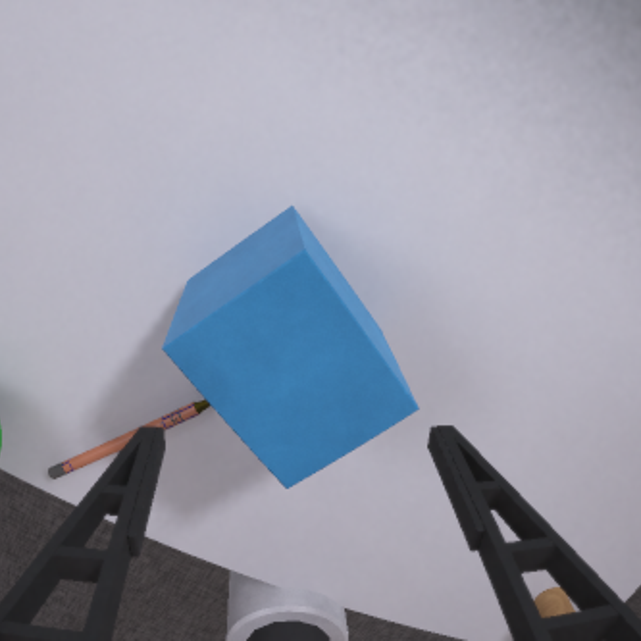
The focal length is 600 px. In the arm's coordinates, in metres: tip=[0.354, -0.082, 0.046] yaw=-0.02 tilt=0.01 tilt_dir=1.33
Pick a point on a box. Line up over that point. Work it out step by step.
Box: at (287, 351)
Spot straight below the gripper: (286, 325)
Offset right in the picture ≈ 0.000 m
Offset up in the picture ≈ -0.011 m
Picture right, in the arm's axes = (cos(yaw), sin(yaw)) = (cos(-0.02), sin(-0.02)) = (1.000, -0.020)
Picture up, in the arm's axes = (-sin(yaw), cos(yaw)) = (0.020, 1.000)
Move = offset right · picture right + offset up · picture up = 0.000 · (1.000, -0.020) + (-0.011) · (0.020, 1.000) = (0.000, -0.011) m
Target = tip + move = (0.354, -0.082) + (0.000, -0.011) = (0.354, -0.093) m
Distance to move = √(0.000² + (-0.011)²) = 0.011 m
Lined up before the move (within 0.02 m)? 0.011 < 0.02, so yes
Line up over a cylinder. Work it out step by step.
Cylinder: at (553, 603)
Spot straight below the gripper: (286, 325)
Offset right in the picture ≈ 0.217 m
Offset up in the picture ≈ -0.265 m
Picture right, in the arm's axes = (cos(yaw), sin(yaw)) = (cos(-0.02), sin(-0.02)) = (1.000, -0.020)
Picture up, in the arm's axes = (-sin(yaw), cos(yaw)) = (0.020, 1.000)
Move = offset right · picture right + offset up · picture up = 0.217 · (1.000, -0.020) + (-0.265) · (0.020, 1.000) = (0.212, -0.269) m
Target = tip + move = (0.354, -0.082) + (0.212, -0.269) = (0.566, -0.351) m
Distance to move = √(0.212² + (-0.269)²) = 0.342 m
Lined up before the move (within 0.02 m)? 0.342 ≥ 0.02, so no
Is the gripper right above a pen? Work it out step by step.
Pen: at (122, 439)
Spot straight below the gripper: (286, 325)
Offset right in the picture ≈ -0.091 m
Offset up in the picture ≈ -0.107 m
Picture right, in the arm's axes = (cos(yaw), sin(yaw)) = (cos(-0.02), sin(-0.02)) = (1.000, -0.020)
Picture up, in the arm's axes = (-sin(yaw), cos(yaw)) = (0.020, 1.000)
Move = offset right · picture right + offset up · picture up = -0.091 · (1.000, -0.020) + (-0.107) · (0.020, 1.000) = (-0.093, -0.105) m
Target = tip + move = (0.354, -0.082) + (-0.093, -0.105) = (0.261, -0.187) m
Distance to move = √((-0.093)² + (-0.105)²) = 0.140 m
Lined up (within 0.02 m)? 0.140 ≥ 0.02, so no
